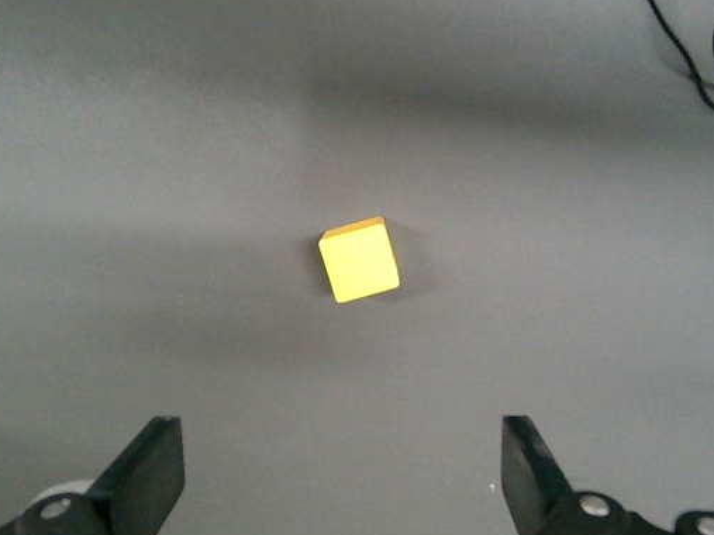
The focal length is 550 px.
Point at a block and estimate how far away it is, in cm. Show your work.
Location: (358, 258)
Endpoints: (349, 225), (368, 294)
Apparent span = √((368 - 349)² + (294 - 225)²) = 72 px
Actual span ≈ 5.4 cm
Distance = focal length · actual span / apparent span = 550 · 5.4 / 72 = 41.2 cm
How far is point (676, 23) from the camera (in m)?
0.42
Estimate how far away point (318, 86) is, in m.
0.43
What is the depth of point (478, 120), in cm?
43.5
